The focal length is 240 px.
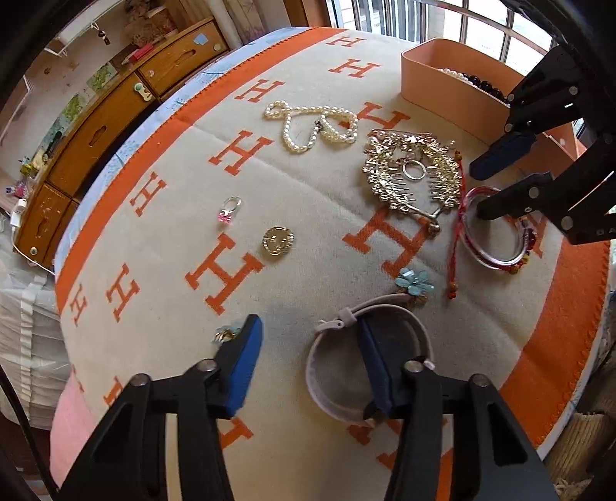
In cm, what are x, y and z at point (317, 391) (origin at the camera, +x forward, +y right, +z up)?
(11.9, 0.6, -7.3)

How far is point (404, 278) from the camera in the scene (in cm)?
12.8

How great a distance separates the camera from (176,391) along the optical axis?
6.6 cm

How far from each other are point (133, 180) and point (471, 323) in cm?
35.8

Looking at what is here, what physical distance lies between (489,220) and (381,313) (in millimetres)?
101

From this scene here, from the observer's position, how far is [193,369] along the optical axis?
0.072m

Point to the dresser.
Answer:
(116, 111)

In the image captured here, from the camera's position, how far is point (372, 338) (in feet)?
0.310

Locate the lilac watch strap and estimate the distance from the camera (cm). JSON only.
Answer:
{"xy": [334, 388], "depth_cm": 11.8}

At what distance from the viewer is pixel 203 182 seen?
187mm

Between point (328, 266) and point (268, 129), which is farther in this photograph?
point (268, 129)

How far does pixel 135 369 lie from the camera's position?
147 mm

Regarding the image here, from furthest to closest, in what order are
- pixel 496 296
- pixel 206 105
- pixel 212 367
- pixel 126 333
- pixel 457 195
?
pixel 206 105
pixel 126 333
pixel 457 195
pixel 496 296
pixel 212 367

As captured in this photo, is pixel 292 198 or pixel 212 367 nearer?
pixel 212 367

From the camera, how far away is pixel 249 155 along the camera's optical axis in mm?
184

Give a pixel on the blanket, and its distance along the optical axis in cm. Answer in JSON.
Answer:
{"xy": [316, 215], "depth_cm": 15.2}

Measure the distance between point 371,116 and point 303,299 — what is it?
0.163 m

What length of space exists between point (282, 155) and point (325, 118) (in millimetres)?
55

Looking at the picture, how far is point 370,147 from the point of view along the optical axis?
16.0 cm

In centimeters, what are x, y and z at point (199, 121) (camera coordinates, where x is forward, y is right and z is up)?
(22.7, -12.8, 16.8)
